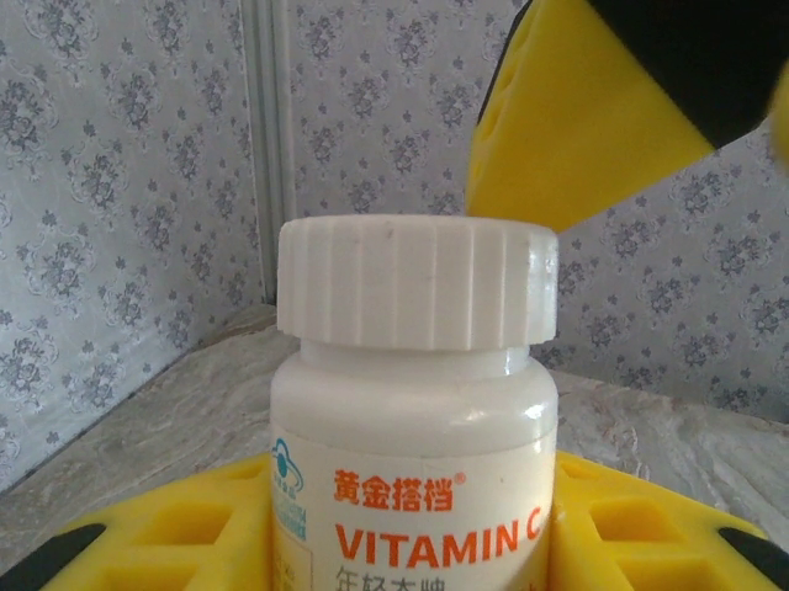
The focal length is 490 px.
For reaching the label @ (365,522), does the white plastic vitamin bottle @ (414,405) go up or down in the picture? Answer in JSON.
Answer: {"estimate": "down"}
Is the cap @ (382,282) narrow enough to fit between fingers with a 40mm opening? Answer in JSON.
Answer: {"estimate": true}
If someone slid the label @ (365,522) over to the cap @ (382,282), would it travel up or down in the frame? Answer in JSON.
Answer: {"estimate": "up"}
